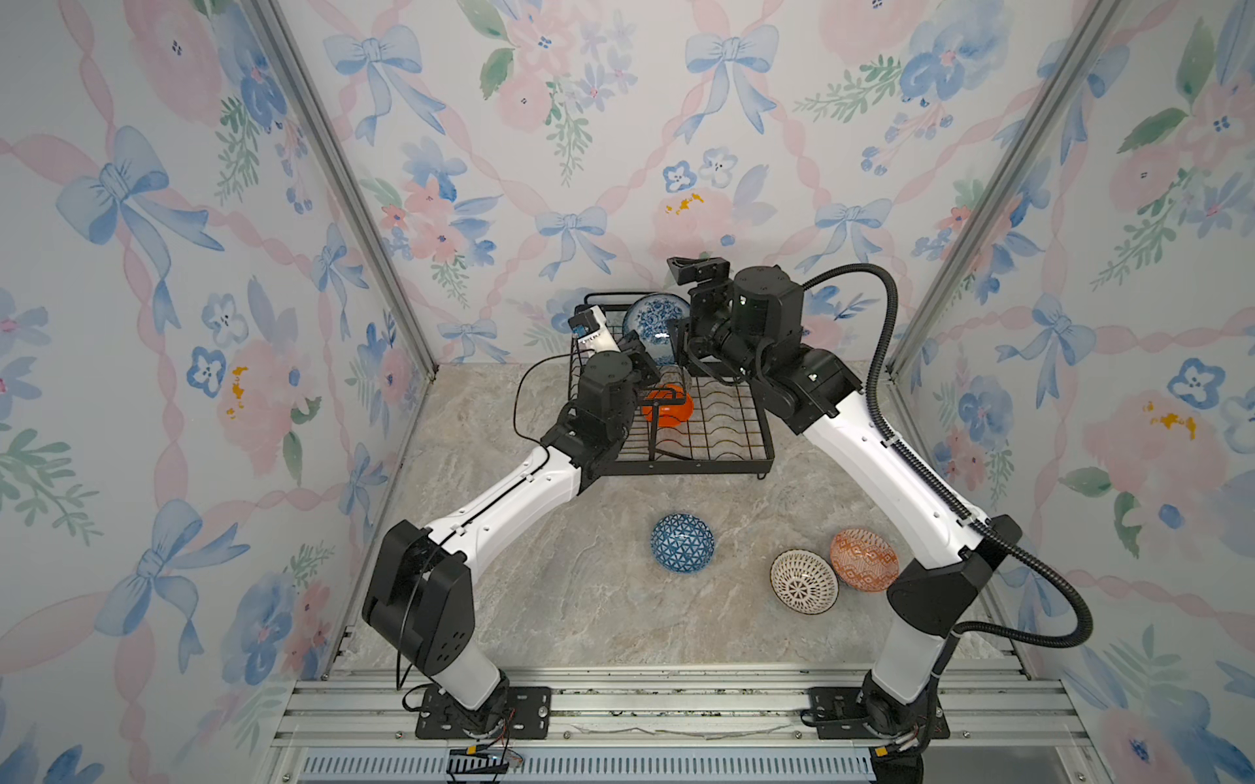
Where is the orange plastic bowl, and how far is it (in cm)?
(670, 415), 108.4 cm
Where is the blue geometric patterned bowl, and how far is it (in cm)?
(684, 543), 92.2 cm
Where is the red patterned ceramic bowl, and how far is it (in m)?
(862, 560), 0.902 m
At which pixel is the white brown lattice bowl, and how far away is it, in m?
(806, 582), 0.872 m
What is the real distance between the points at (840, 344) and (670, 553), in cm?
68.7
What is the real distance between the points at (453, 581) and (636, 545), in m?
0.543
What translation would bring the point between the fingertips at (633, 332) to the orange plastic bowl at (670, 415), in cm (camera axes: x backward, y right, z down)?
-30.4, 8.1, 13.1
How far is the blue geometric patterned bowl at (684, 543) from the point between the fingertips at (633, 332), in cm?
41.1
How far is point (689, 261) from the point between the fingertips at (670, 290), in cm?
6.2
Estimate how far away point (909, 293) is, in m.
1.095
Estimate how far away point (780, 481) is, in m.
1.021
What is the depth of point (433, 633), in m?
0.437
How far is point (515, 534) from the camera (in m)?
0.516
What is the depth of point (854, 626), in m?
0.840
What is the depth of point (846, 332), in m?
1.182
